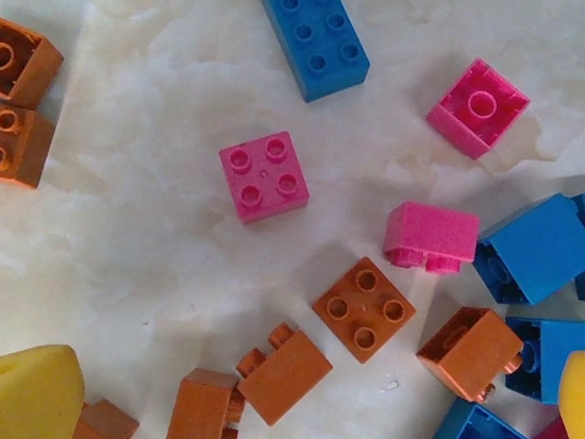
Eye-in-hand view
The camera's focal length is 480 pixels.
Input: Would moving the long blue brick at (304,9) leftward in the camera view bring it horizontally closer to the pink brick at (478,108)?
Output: no
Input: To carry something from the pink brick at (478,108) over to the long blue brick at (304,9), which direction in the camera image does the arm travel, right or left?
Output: left
